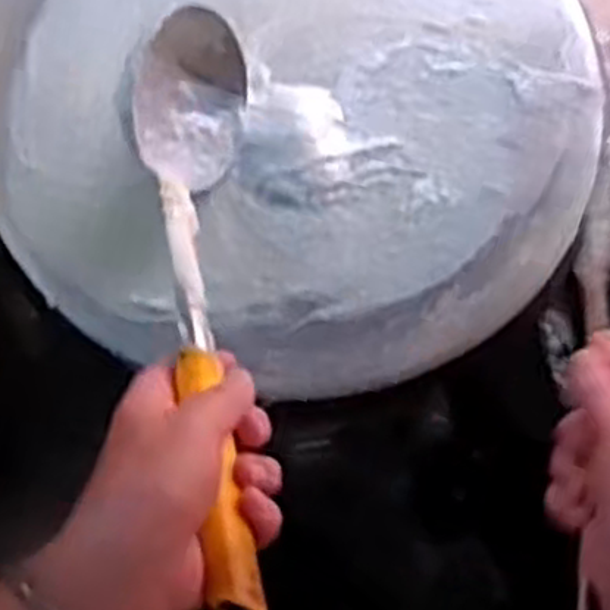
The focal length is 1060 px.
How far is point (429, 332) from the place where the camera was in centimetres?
61.6

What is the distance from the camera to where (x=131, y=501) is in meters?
0.380

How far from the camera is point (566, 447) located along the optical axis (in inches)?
22.28

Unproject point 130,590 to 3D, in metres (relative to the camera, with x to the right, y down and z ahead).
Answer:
(-0.063, 0.103, 0.374)

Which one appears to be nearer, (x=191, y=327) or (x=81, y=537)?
(x=81, y=537)

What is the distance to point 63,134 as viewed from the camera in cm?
62.8

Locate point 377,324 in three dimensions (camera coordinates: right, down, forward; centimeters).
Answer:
(4.1, 1.1, 61.3)

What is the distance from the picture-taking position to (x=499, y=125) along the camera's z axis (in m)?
0.651

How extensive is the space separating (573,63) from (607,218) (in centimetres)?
15.6

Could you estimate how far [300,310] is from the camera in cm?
60.8

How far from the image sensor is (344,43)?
65.1 centimetres

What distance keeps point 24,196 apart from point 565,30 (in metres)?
0.349

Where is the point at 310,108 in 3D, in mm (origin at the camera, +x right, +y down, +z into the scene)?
(3, -115, 631)

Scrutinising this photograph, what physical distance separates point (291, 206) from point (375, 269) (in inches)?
2.39

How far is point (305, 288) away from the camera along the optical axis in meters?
0.610

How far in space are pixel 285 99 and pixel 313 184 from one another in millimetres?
54

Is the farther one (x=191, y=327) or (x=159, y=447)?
(x=191, y=327)

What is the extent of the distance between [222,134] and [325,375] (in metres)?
0.152

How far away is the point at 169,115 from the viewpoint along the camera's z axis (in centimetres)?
60.3

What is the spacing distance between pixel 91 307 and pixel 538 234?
26.6cm
